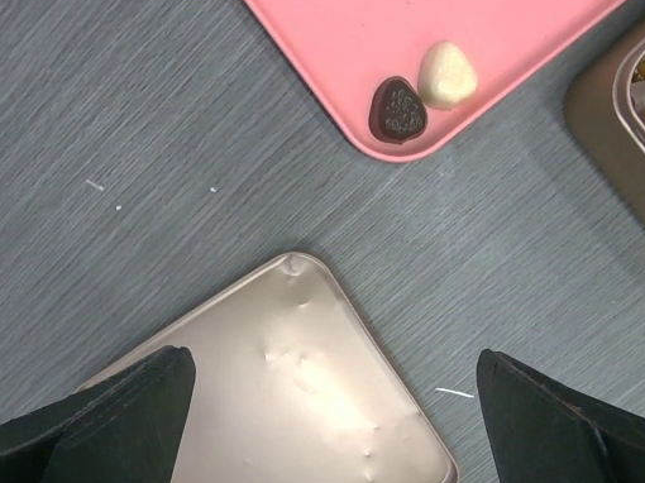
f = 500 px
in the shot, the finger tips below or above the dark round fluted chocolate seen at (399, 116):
below
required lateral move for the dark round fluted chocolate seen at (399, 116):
right
